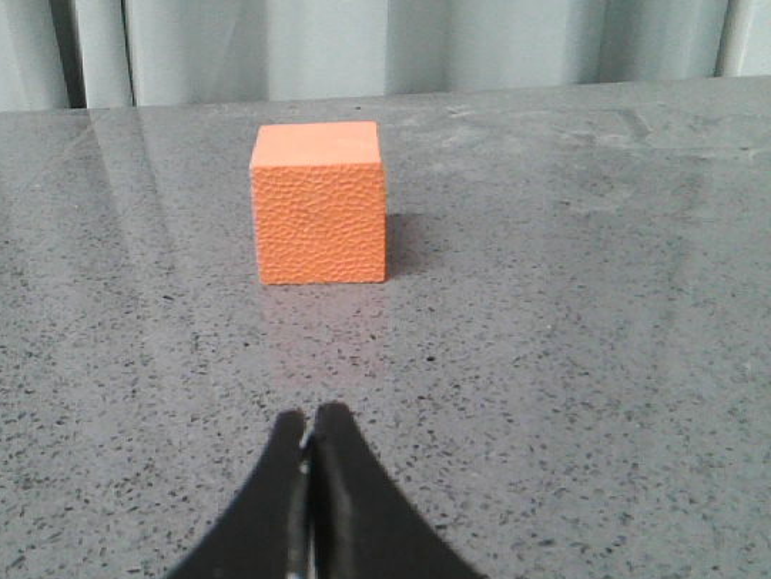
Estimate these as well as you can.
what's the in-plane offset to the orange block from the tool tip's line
Left: 0.2 cm, up: 0.3 cm
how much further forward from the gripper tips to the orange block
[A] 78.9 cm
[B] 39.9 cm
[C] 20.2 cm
C
